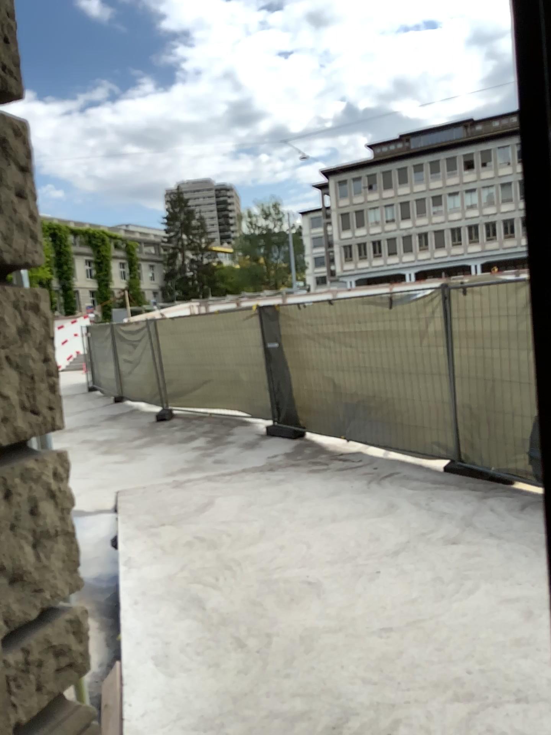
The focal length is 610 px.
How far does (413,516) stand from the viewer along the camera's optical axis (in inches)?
184

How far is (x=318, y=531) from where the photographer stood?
4.50 m

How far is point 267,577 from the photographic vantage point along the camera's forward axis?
146 inches

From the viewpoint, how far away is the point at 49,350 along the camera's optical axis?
1816 mm

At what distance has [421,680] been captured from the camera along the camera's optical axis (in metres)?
2.44

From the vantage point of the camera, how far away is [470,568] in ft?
11.7

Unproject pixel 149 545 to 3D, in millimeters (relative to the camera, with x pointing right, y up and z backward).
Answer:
(-973, -1376, -4629)

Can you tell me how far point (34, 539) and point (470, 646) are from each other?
1.95 m

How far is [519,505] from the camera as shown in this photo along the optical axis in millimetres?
4793

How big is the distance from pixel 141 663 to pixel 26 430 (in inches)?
61.3

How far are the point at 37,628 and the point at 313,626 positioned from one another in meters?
1.60

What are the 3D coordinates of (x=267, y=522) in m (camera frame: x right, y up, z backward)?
(-0.08, -1.25, -4.81)

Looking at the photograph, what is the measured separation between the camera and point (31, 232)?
1.75 metres

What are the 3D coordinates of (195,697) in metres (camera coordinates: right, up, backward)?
(-0.33, -1.34, -2.45)

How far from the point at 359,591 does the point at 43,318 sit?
239 cm

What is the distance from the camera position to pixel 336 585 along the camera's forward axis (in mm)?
3484

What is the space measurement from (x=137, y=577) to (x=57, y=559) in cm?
231
